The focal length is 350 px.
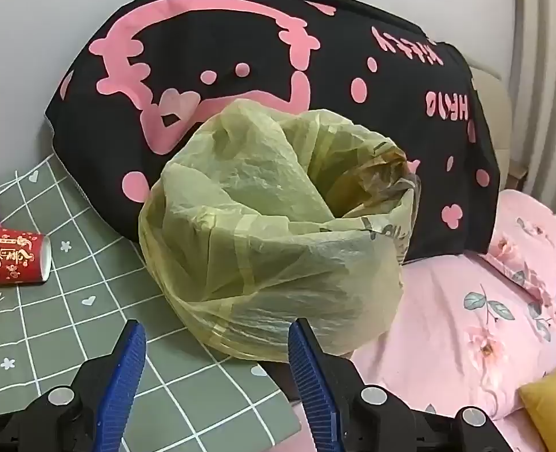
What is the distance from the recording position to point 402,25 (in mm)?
726

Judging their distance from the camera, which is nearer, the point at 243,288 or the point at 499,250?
the point at 243,288

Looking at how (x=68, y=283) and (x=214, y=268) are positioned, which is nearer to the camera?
(x=214, y=268)

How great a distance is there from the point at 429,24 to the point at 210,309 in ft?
3.31

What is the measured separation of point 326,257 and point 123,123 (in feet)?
0.98

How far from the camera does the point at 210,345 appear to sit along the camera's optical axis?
262 mm

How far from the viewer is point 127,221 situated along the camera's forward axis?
0.35 m

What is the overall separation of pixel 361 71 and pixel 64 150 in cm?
46.0

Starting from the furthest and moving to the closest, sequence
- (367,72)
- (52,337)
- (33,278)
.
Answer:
(367,72) > (33,278) > (52,337)

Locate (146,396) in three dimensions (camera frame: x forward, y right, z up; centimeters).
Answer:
(22.9, -9.5, -12.8)

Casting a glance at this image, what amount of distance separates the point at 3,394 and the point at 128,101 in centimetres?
35.5

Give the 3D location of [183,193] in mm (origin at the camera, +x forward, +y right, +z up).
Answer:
(262, -72, 25)

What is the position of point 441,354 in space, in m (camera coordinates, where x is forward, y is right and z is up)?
(0.476, 0.258, -0.189)

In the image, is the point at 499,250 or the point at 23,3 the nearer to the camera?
the point at 23,3

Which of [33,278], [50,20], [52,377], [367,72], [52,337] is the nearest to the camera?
[52,377]

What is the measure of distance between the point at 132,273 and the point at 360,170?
0.834ft

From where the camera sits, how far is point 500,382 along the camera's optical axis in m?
0.46

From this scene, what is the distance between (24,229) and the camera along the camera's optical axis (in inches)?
13.66

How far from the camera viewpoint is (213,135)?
0.34 meters

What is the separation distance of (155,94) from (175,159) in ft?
0.52

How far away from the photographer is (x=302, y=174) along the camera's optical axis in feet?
1.04

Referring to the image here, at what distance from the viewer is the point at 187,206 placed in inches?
9.79

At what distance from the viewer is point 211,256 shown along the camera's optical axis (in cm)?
23.6
